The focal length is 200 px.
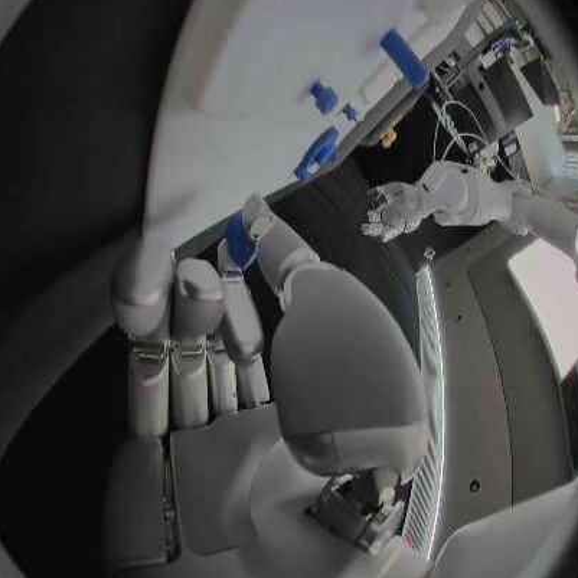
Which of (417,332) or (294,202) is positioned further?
(417,332)

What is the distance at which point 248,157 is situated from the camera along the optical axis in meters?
0.132

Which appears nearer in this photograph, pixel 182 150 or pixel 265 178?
pixel 182 150

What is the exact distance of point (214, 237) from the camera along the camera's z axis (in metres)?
0.241

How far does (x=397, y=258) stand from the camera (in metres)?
2.192

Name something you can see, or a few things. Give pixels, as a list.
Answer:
- small blue plastic peg (239, 241)

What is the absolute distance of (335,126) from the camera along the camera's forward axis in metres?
0.232

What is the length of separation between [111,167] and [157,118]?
0.025m

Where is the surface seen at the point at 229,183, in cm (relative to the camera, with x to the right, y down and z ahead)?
(-4.6, -6.8, 14.3)

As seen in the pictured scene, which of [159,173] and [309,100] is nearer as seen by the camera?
[159,173]

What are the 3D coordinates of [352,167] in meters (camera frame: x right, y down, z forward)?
(0.797, -1.181, 2.163)

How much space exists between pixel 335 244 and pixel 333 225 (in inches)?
5.63

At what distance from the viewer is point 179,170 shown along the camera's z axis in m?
0.082

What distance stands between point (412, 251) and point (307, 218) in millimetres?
2199

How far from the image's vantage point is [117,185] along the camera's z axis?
0.198ft

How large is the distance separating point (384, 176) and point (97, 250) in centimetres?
296.8

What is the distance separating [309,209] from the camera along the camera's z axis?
124.4 centimetres

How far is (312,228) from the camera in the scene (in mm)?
1201
